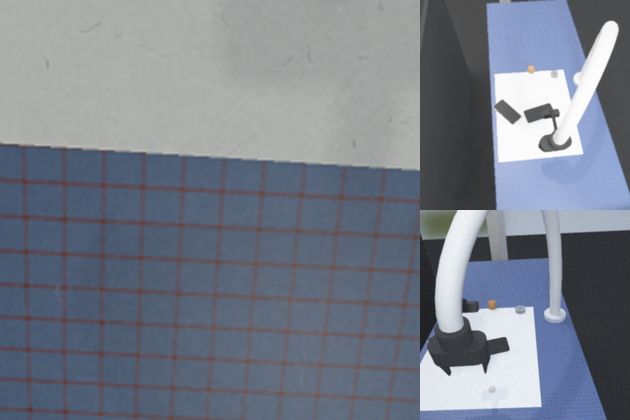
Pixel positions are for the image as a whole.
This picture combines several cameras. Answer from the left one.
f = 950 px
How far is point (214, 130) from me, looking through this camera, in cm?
Looks like 25.6 cm.
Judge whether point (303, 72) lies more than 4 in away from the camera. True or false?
true
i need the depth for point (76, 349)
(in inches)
It's 11.2 in away.
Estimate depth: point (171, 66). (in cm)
The depth is 24.8 cm.
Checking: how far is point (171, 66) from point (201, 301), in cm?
It's about 7.1 cm.
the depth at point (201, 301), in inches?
Somewhere near 11.0 in.
